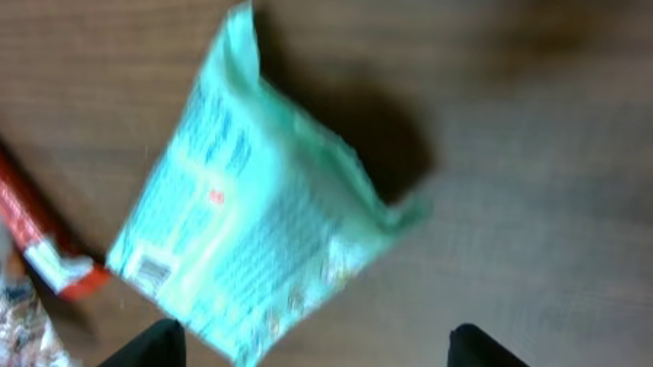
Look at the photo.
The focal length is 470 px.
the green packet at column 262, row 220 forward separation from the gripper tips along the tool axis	48 mm
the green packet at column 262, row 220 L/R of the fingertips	Left
